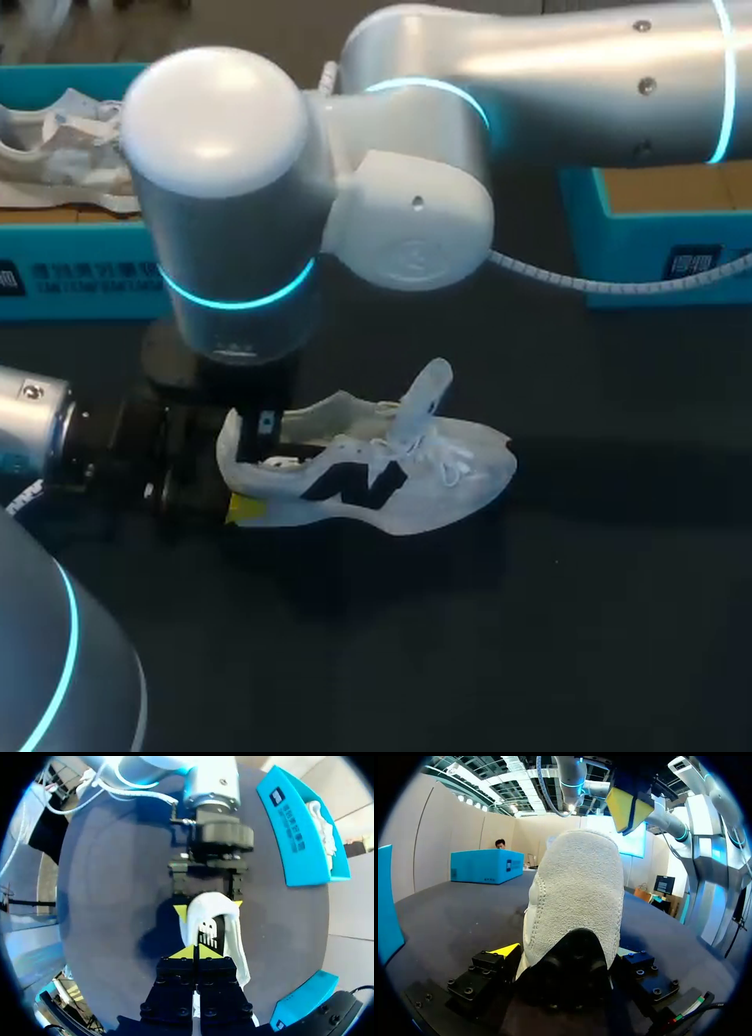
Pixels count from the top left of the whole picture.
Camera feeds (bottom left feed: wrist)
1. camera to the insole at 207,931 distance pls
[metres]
Estimated at 0.209 metres.
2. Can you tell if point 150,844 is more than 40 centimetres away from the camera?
no
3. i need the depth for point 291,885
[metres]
0.252 metres, roughly.
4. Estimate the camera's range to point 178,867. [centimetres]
It's roughly 18.4 centimetres from the lens.
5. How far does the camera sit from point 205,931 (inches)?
The depth is 8.2 inches.
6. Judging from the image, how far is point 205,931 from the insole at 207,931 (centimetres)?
Estimated: 0.3 centimetres.
